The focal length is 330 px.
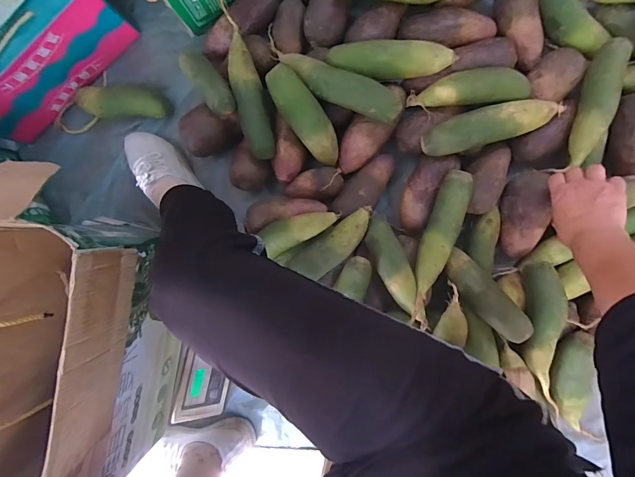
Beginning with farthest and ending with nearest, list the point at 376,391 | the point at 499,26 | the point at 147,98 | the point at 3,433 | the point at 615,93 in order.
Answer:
the point at 147,98 > the point at 499,26 > the point at 615,93 > the point at 3,433 > the point at 376,391

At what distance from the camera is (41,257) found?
0.408m

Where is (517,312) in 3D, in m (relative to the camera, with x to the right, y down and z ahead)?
(0.314, 0.115, 0.522)

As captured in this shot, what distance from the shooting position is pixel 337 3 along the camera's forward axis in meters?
0.581

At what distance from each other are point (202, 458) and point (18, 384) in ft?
1.044

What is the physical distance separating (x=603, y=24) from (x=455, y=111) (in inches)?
11.10

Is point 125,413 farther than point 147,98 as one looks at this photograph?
No

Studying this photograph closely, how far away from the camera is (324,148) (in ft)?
1.870

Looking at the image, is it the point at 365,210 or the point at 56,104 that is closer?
the point at 365,210

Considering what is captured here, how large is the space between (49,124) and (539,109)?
3.024 feet

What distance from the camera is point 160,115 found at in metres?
0.654

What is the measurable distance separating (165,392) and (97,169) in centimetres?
51.6

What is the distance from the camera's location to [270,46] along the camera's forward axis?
60.2 centimetres

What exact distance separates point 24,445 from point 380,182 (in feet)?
2.146

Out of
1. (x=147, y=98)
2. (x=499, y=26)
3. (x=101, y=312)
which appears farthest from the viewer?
(x=147, y=98)

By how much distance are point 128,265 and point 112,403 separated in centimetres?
17.6

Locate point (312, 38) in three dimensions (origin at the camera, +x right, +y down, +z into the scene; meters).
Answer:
(-0.010, -0.362, 0.603)

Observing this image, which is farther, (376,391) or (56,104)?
(56,104)

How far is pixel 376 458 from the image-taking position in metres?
0.306

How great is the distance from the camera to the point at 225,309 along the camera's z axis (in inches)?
12.08

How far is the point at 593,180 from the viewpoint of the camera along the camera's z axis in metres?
0.446

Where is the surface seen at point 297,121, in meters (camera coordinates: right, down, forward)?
(-0.033, -0.190, 0.542)

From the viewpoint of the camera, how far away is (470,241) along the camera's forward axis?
60.8 centimetres
